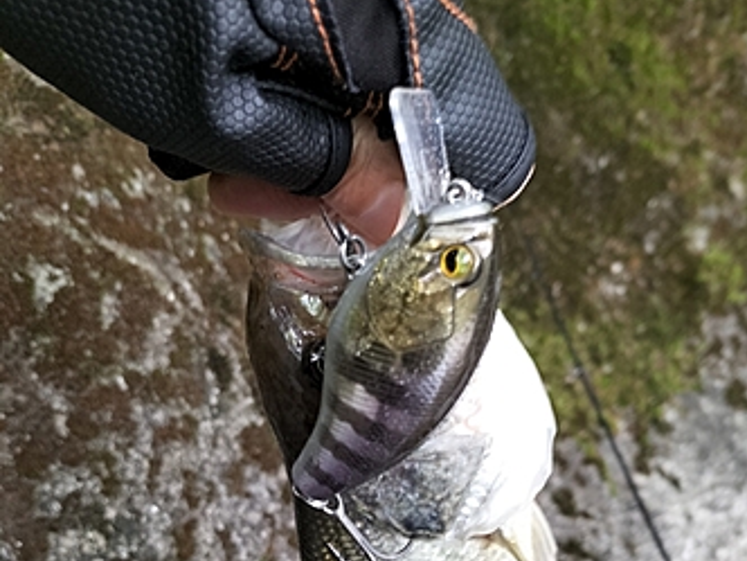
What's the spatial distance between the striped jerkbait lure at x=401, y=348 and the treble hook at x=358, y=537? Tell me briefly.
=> Best guess: 56 millimetres.
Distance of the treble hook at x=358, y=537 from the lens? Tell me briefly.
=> Approximately 295 millimetres.
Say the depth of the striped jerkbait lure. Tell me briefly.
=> The striped jerkbait lure sits about 251 millimetres away.
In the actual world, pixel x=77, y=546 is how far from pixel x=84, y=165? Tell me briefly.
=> Approximately 98 millimetres.
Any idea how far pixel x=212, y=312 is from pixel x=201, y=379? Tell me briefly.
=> approx 19 millimetres
